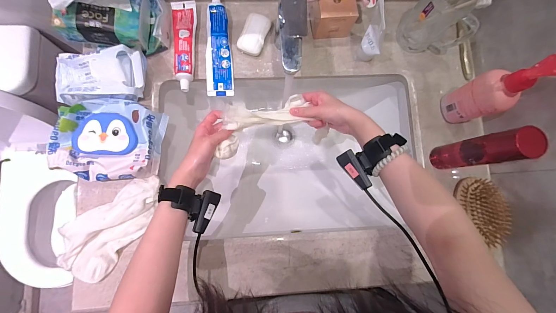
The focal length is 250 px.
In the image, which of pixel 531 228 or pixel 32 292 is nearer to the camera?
pixel 531 228

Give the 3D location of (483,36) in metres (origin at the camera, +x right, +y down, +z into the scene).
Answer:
(0.418, -0.243, 0.509)

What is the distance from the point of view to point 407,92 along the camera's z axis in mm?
530

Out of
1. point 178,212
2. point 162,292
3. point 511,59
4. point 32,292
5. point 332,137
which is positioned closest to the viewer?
point 162,292

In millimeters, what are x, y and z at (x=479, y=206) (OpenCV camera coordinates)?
(373, 92, 464)

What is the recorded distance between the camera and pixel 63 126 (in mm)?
421

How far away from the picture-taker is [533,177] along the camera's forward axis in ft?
1.394

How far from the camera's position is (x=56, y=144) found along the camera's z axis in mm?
422

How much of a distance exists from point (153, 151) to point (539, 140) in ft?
1.883

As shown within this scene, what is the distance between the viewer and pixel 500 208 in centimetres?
45.3

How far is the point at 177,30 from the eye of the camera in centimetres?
49.3

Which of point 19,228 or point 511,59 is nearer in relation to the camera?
point 511,59

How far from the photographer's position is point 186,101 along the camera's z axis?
23.13 inches

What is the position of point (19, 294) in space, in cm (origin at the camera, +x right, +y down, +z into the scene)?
(-122.0, 65.0, 118.1)

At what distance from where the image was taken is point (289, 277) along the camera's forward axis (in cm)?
45.6

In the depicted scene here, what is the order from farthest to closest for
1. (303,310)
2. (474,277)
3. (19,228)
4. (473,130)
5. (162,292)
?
(19,228) → (473,130) → (303,310) → (162,292) → (474,277)

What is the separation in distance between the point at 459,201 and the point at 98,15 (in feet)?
2.395

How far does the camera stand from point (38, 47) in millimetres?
600

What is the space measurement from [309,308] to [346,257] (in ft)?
0.379

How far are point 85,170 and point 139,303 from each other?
25.8 cm

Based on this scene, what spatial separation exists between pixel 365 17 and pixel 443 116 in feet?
0.863

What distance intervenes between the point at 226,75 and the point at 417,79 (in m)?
0.392

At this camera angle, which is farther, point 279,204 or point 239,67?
point 279,204
